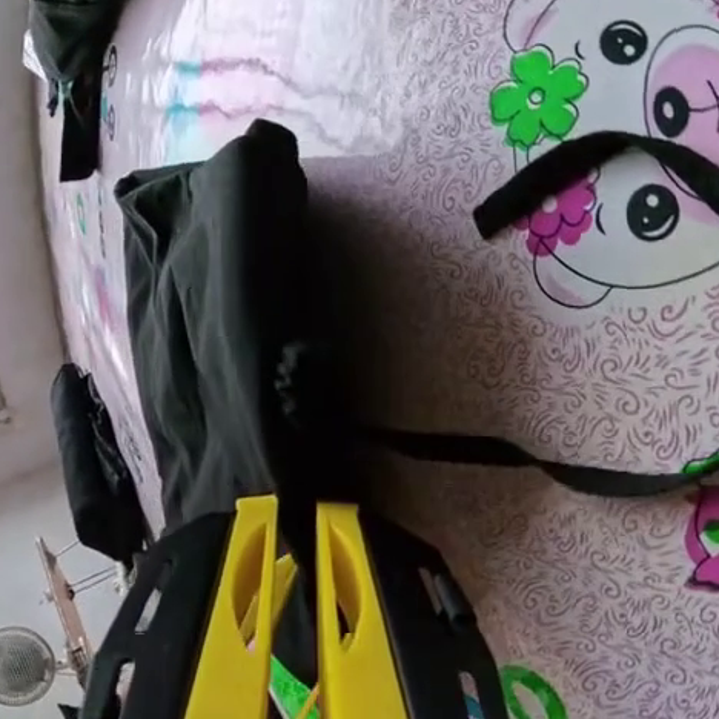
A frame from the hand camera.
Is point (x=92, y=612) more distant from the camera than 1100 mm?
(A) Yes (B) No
A

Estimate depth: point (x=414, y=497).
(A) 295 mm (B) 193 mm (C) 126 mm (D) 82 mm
B

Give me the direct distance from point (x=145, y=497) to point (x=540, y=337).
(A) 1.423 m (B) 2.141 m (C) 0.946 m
C

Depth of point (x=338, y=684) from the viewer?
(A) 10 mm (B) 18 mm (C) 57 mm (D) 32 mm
C

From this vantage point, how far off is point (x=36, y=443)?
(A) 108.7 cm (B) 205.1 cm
B

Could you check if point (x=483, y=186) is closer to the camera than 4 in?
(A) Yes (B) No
B

